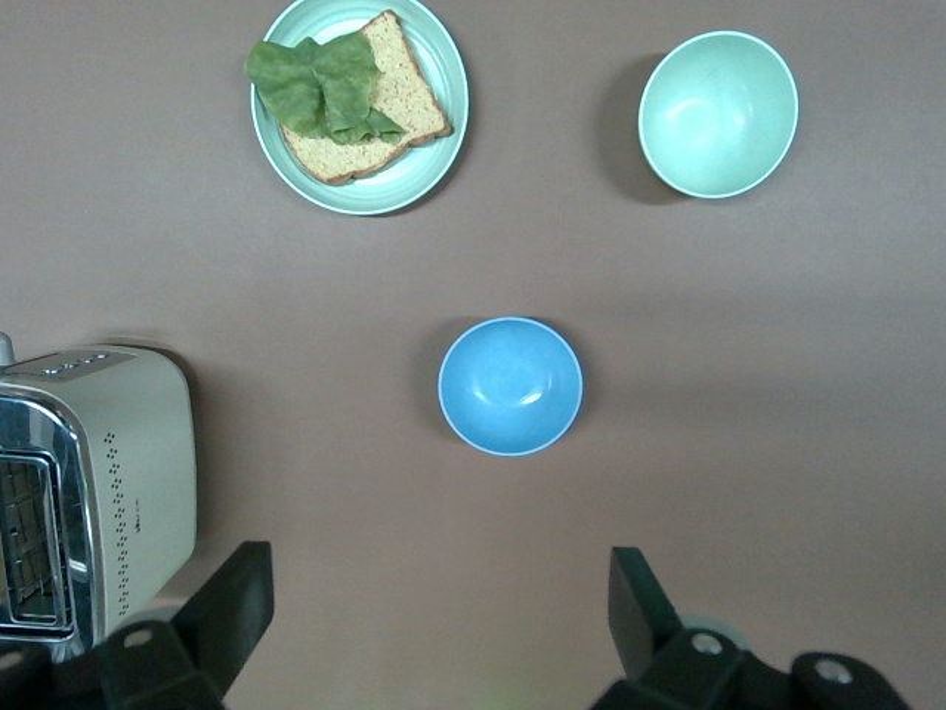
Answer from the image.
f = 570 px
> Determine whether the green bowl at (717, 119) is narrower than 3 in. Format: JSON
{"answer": false}
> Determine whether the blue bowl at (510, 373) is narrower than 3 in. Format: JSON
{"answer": false}
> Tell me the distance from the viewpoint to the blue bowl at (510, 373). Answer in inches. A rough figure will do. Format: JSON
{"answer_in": 22}
